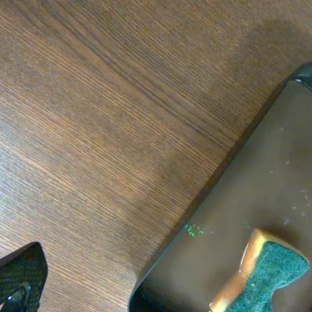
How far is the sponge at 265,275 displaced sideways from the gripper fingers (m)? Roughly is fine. 0.07 meters to the right.
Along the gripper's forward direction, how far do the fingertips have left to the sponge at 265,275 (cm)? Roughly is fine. 11 centimeters.
